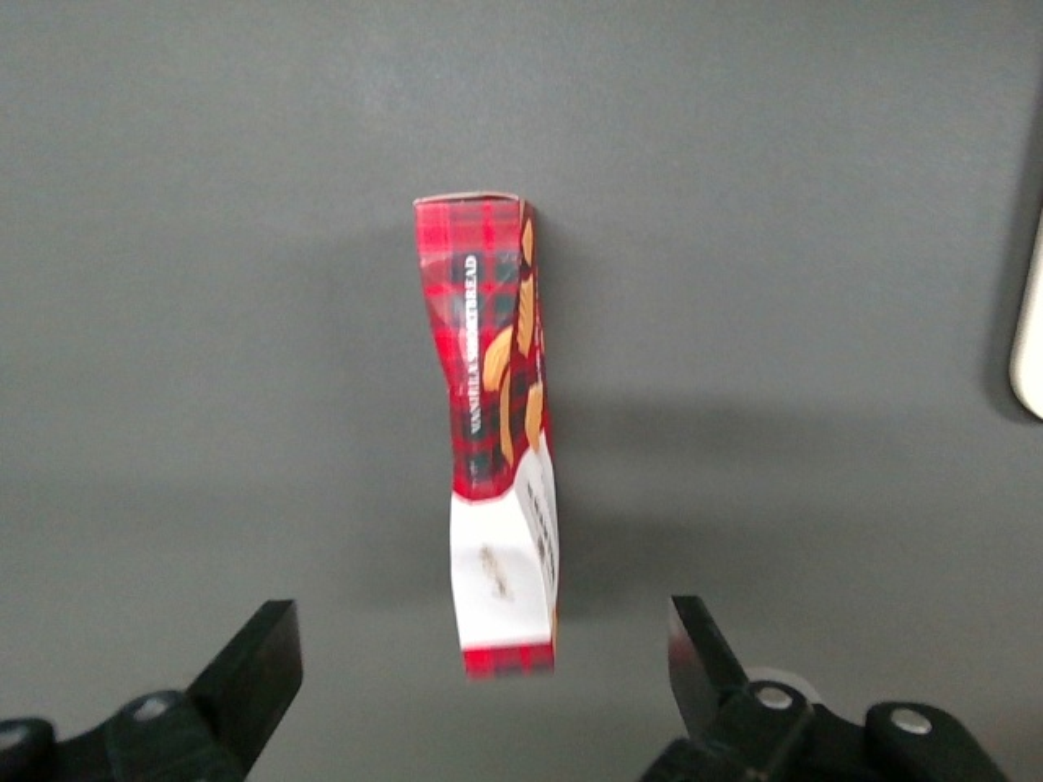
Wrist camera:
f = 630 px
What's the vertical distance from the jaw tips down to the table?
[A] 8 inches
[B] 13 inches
[A] 8 inches
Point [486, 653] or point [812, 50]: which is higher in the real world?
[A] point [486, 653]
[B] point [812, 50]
[A] point [486, 653]
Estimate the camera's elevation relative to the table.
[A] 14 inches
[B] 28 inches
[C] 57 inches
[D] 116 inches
[A] 14 inches
